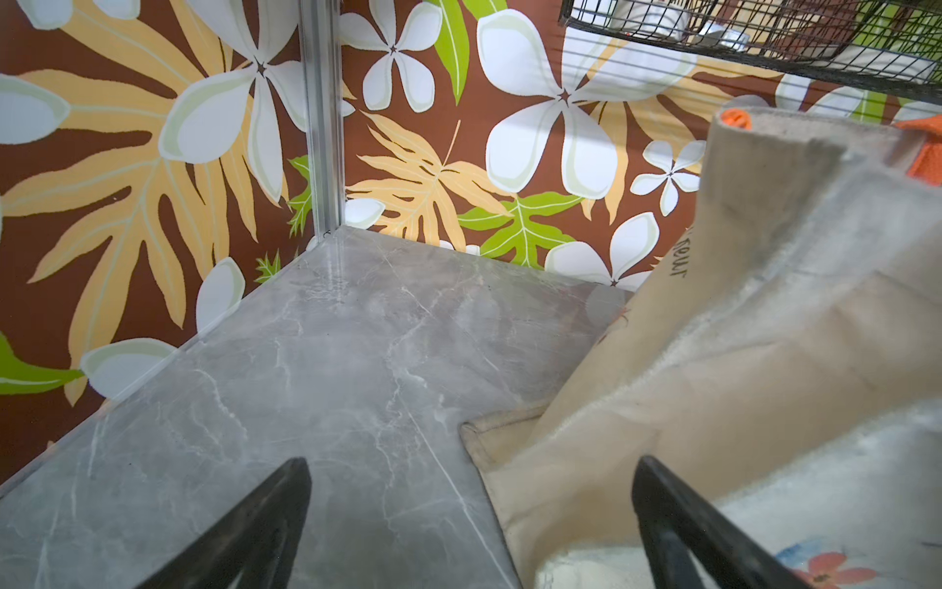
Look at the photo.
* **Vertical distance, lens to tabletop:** 225 mm
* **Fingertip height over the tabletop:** 132 mm
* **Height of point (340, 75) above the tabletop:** 188 mm
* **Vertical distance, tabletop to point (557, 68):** 242 mm
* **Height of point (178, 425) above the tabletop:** 0 mm
